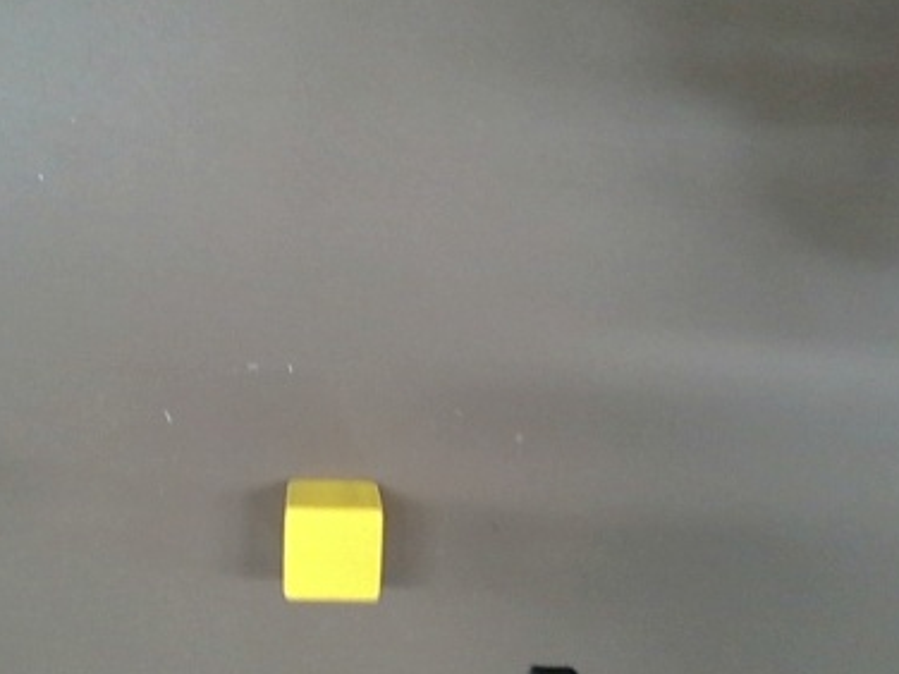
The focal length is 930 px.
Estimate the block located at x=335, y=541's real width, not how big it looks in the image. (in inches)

Roughly 2.0in

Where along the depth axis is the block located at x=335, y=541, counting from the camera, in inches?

Roughly 18.4in

